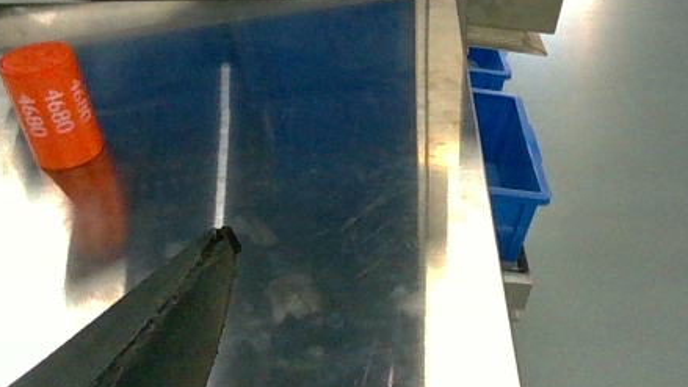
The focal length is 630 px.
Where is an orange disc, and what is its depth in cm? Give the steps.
Position in the image: (43, 79)
Opposite edges: (29, 45), (77, 164)
Apparent size = sqrt((77 - 29)**2 + (164 - 45)**2) = 128 px
Real size ~ 9.3 cm
Distance from the camera = focal length * real size / apparent size = 630 * 9.3 / 128 = 45.8 cm
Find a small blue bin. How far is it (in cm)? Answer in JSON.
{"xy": [508, 199], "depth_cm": 106.9}
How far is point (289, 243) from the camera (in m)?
0.402
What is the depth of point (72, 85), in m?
0.448
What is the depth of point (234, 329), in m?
0.343
